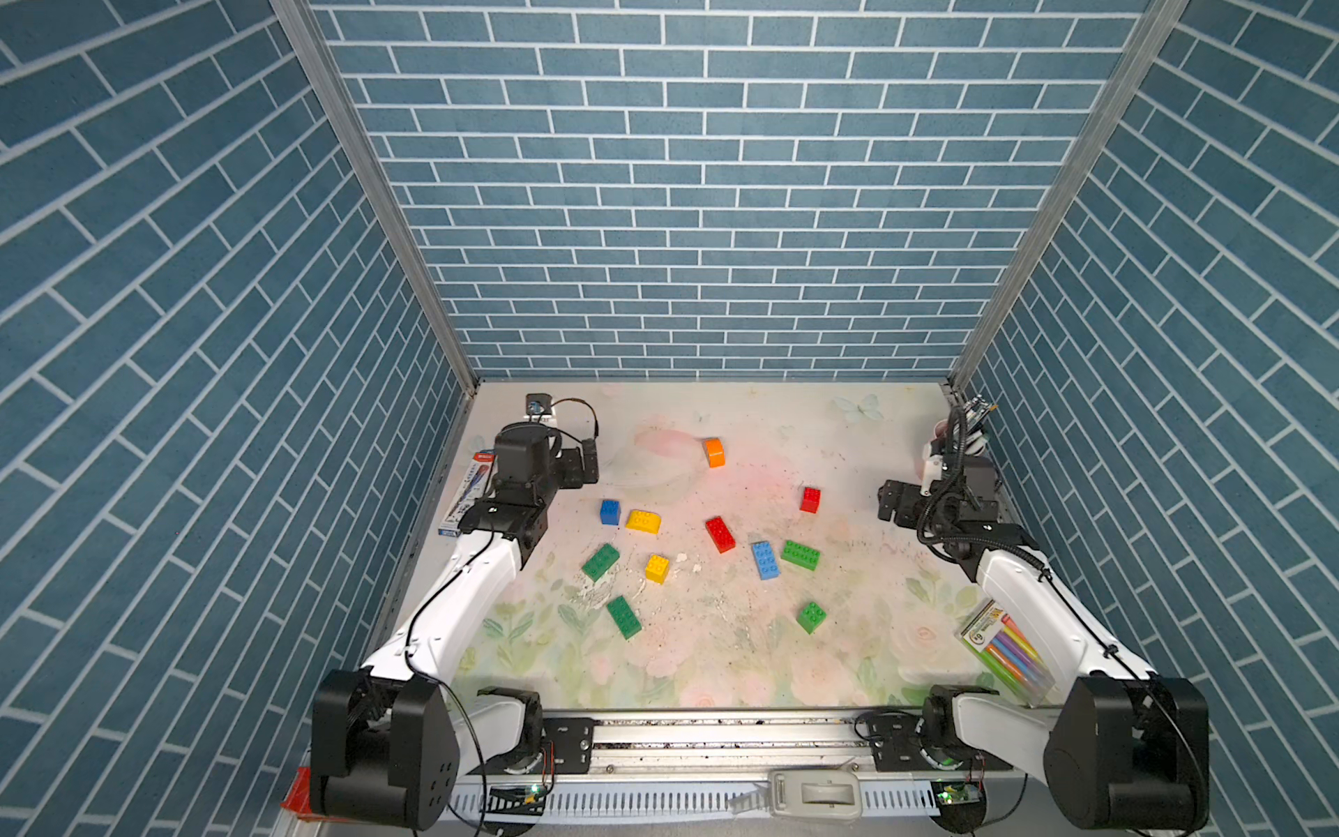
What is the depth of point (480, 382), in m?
1.256
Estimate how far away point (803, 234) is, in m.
0.980
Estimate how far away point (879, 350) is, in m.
1.212
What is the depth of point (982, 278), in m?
1.059
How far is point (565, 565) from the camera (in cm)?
93.5
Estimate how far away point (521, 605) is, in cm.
89.4
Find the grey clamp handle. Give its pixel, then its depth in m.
(789, 794), 0.694 m
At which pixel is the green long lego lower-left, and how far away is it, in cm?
(620, 609), 87.3 cm
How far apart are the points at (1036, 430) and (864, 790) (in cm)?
71.5
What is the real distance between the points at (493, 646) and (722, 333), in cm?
76.4
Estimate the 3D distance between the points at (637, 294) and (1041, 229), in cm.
78.0
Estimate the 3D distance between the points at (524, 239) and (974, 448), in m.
0.952
